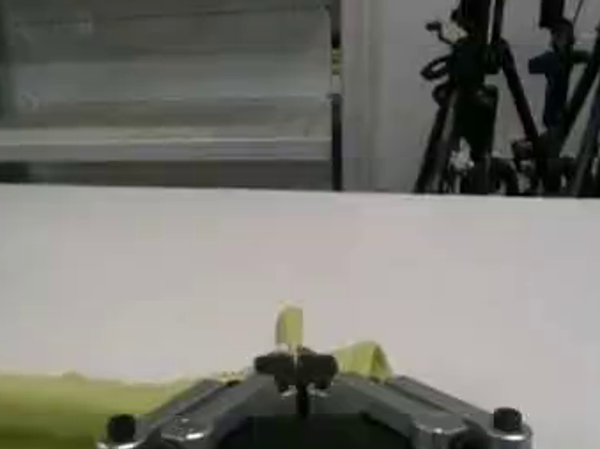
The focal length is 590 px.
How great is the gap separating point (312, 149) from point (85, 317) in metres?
0.69

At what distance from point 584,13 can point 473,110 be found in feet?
1.54

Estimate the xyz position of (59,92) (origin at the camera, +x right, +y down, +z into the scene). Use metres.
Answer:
(-0.624, -0.341, 1.503)

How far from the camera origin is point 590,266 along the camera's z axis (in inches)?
17.05

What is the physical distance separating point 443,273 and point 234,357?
173 mm

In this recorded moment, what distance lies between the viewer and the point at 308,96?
1401 mm

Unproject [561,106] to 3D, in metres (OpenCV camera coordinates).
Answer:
(0.485, -0.218, 1.106)

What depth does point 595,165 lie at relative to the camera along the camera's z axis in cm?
116.6

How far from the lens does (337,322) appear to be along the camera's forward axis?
1.241 feet

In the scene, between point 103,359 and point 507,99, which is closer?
point 103,359

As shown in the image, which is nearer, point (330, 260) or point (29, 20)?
point (330, 260)

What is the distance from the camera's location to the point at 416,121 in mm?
1507

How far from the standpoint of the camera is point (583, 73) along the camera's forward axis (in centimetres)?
110.4

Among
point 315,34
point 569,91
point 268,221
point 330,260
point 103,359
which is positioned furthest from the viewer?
point 315,34

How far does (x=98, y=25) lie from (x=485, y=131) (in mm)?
966

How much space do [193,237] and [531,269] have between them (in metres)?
0.28

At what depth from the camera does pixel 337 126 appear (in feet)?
3.10

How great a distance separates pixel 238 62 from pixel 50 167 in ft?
1.93

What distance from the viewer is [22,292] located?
0.43m

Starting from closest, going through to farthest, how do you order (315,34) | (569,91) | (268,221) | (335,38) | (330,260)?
1. (330,260)
2. (268,221)
3. (335,38)
4. (569,91)
5. (315,34)

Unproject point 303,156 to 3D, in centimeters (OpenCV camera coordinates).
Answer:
(0.5, -12.1, 105.3)

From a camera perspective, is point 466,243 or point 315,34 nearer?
point 466,243

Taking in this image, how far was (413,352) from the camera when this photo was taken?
0.35 meters
